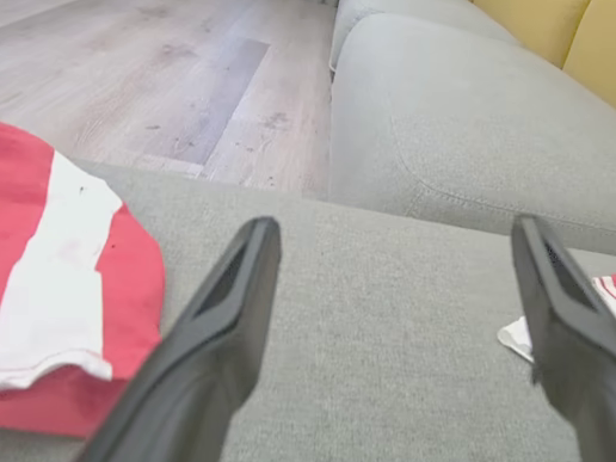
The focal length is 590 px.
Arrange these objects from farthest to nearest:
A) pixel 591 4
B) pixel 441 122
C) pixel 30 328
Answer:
pixel 591 4
pixel 441 122
pixel 30 328

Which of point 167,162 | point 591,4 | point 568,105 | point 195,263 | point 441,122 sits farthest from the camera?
point 591,4

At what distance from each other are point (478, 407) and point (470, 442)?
0.070ft

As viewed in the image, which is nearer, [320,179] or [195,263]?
[195,263]

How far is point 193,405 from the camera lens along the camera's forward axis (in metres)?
0.073

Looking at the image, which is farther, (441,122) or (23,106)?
(23,106)

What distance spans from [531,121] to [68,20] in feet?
5.540

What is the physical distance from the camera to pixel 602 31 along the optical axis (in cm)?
137.9

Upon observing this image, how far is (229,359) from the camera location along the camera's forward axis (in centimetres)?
8.0

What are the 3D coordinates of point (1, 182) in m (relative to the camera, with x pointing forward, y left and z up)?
(0.342, 0.166, 0.028)

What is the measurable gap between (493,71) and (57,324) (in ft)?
3.208

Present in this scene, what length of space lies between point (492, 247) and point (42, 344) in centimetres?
30.4

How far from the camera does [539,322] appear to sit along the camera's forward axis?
82mm

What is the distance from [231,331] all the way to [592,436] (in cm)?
4.8

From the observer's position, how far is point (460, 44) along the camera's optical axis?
4.060ft

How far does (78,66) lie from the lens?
1623 millimetres

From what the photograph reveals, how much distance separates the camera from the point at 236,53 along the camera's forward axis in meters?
2.073

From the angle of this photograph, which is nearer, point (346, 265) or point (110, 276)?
point (110, 276)

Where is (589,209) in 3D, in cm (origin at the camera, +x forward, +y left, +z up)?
(62.4, -31.7, 2.3)

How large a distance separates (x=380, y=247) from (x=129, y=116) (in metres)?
1.164

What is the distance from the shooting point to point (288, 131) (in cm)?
155.6

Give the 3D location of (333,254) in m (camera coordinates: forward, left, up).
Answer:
(0.367, -0.017, -0.015)

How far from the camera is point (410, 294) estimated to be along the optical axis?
13.33 inches
